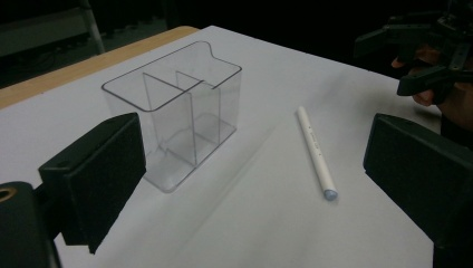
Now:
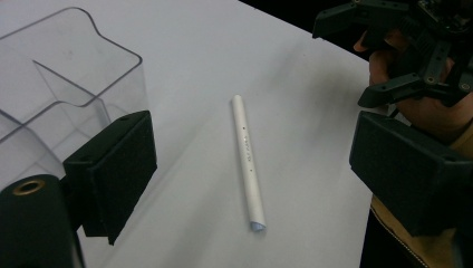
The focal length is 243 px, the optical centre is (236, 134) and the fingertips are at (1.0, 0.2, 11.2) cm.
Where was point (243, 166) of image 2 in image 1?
[312, 152]
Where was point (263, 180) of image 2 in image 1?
[330, 164]
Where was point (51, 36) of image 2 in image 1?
[186, 58]
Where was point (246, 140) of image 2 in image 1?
[312, 134]
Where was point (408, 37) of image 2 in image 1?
[436, 47]
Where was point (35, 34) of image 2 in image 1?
[178, 56]
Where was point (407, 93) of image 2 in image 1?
[437, 79]
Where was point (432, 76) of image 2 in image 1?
[456, 65]
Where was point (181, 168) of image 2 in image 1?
[262, 154]
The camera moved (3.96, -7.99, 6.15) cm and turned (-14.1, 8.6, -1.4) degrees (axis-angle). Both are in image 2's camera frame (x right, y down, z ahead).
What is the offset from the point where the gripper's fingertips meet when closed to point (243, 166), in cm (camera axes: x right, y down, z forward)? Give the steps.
Match in image 1: (312, 152)
Lens distortion: small
With the camera's turn undone = (312, 152) rotated by (14.1, -8.6, 1.4) degrees = (274, 93)
Disparity in y = 93 - 166 = -73 px
Pixels from centre = 93 - 134 = -41 px
Depth = (focal length * move down - pixels from centre * move ahead) / disparity = (243 * (-7.99) - (-41) * 6.15) / (-73) = (-1941.57 - (-252.15)) / (-73) = -1689.42 / (-73) = 23.1 cm
Right of the camera = (x - centre x) * depth / focal length = (243 - 236) * 23.1 / 243 = 0.7 cm
Down from the camera = (y - centre y) * depth / focal length = (166 - 134) * 23.1 / 243 = 3.0 cm
From the fingertips = (right, down, depth) - fingertips = (0.7, 3.0, 23.1) - (1.0, 0.2, 11.2) = (-0.3, 2.8, 11.9) cm
Is that point where the fingertips would close? no
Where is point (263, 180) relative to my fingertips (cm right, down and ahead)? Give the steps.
Match in image 1: (330, 164)
Lens distortion: small
With the camera's turn undone = (330, 164) rotated by (14.1, -8.6, 1.4) degrees = (290, 106)
Disparity in y = 106 - 180 = -74 px
Pixels from centre = 106 - 134 = -28 px
Depth = (focal length * move down - pixels from centre * move ahead) / disparity = (243 * (-7.99) - (-28) * 6.15) / (-74) = (-1941.57 - (-172.2)) / (-74) = -1769.37 / (-74) = 23.9 cm
Right of the camera = (x - centre x) * depth / focal length = (263 - 236) * 23.9 / 243 = 2.7 cm
Down from the camera = (y - centre y) * depth / focal length = (180 - 134) * 23.9 / 243 = 4.5 cm
From the fingertips = (right, down, depth) - fingertips = (2.7, 4.5, 23.9) - (1.0, 0.2, 11.2) = (1.7, 4.3, 12.7) cm
Is that point where the fingertips would close? no
